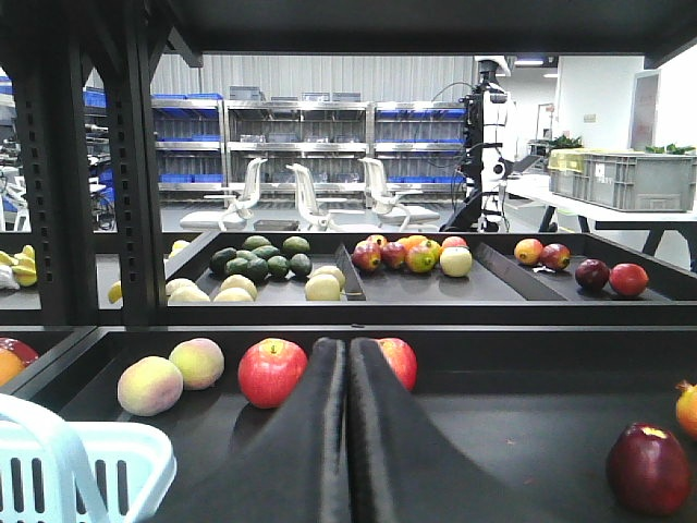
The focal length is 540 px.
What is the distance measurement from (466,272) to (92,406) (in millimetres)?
948

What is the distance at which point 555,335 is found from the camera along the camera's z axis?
0.857 meters

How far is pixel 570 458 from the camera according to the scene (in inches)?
24.85

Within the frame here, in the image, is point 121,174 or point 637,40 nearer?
point 121,174

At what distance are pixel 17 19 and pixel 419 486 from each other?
910mm

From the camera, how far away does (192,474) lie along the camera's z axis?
1.988ft

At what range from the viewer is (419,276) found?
1409 millimetres

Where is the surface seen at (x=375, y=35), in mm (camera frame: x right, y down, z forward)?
(68, -475, 1223)

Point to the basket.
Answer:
(142, 464)

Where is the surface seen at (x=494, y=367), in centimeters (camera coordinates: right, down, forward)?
(24.0, 19.6, 86.6)

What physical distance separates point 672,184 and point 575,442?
1.797 m

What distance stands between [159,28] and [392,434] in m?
1.066

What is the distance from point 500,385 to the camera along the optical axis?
81.8 centimetres

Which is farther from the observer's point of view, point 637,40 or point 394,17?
point 637,40

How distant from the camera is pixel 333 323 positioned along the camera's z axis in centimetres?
95.8

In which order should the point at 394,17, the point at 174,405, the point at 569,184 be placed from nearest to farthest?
the point at 174,405, the point at 394,17, the point at 569,184

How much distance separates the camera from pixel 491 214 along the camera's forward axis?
2312 millimetres

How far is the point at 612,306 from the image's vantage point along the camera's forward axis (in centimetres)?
95.7
